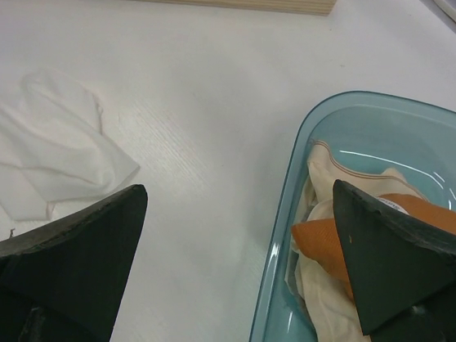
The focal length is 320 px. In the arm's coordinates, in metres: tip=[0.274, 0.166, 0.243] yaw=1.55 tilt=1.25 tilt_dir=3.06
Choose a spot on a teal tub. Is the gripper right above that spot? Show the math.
Teal tub: at (379, 100)
Where the gripper would land: (216, 238)
Gap right in the image: about 0.165 m
Gap up in the image: about 0.132 m
Image right, in the arm's axes = (cos(yaw), sin(yaw)) = (cos(1.55), sin(1.55)) = (0.021, 1.000)
Image up, in the arm's axes = (-sin(yaw), cos(yaw)) = (-1.000, 0.021)
Move = gap right * image right + gap up * image up = 0.165 * (0.021, 1.000) + 0.132 * (-1.000, 0.021) = (-0.129, 0.168) m
Goal = tip + move = (0.274, 0.166) + (-0.129, 0.168) = (0.145, 0.334) m
Length of the move = sqrt((-0.129)^2 + 0.168^2) = 0.212 m
Lined up (within 0.02 m)? 0.212 >= 0.02, so no
